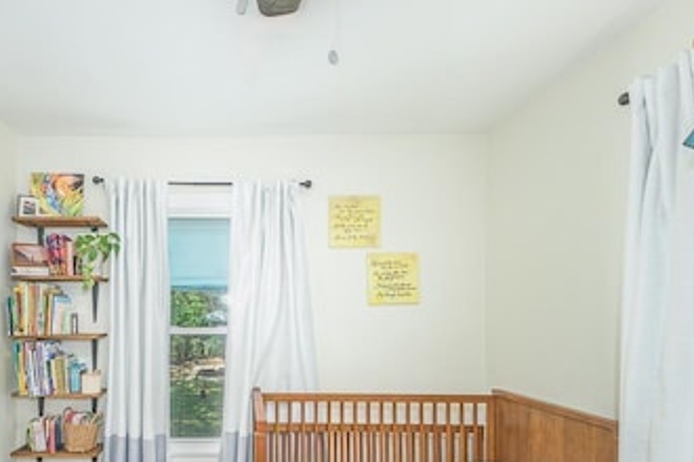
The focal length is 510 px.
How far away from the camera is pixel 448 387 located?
10.1ft

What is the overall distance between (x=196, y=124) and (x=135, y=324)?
1160 mm

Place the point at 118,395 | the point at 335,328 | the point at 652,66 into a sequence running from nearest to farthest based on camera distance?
the point at 652,66 < the point at 118,395 < the point at 335,328

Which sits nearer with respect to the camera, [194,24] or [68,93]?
[194,24]

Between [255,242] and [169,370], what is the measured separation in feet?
2.97

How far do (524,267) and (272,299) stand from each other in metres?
1.29

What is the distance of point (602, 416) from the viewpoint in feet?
7.18

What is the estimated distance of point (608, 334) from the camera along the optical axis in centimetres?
220

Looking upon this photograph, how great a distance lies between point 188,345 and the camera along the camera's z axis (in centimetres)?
283

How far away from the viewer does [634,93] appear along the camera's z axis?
2.01 m

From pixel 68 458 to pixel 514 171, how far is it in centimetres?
291

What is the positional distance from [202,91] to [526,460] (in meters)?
2.33

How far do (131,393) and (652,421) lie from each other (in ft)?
7.40

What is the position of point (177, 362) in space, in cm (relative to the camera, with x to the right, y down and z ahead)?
(-102, 79, 281)

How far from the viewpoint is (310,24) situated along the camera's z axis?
195 cm

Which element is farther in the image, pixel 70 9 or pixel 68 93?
pixel 68 93

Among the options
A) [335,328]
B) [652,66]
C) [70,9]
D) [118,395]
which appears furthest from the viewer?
[335,328]

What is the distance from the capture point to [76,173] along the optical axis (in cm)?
274

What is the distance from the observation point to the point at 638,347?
1.85 metres

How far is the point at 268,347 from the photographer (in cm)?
282

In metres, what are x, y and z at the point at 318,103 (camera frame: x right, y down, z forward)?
(-0.18, -0.61, 2.65)

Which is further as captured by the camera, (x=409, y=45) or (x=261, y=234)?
(x=261, y=234)

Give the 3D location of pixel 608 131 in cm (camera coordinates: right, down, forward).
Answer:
(94, -35, 232)
